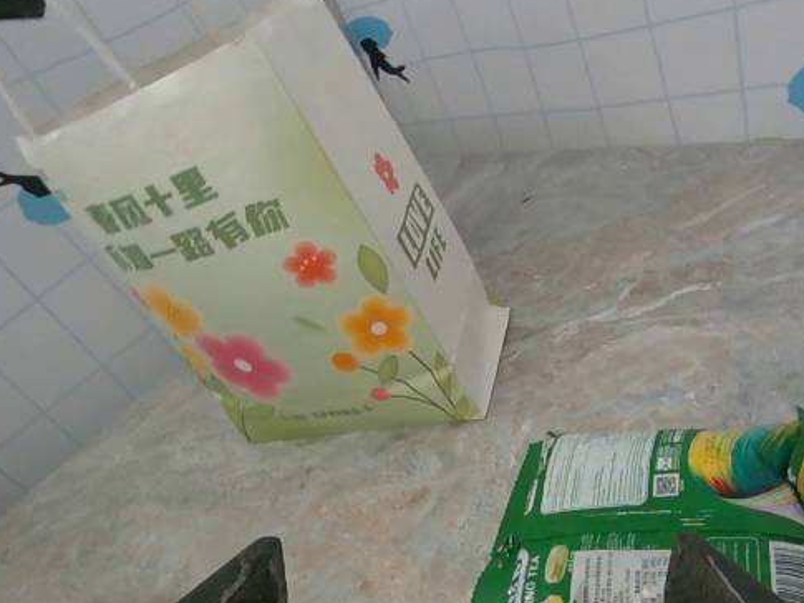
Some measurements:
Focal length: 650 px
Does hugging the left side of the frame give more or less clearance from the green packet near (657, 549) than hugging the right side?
more
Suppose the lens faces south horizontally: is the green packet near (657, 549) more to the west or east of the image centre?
west
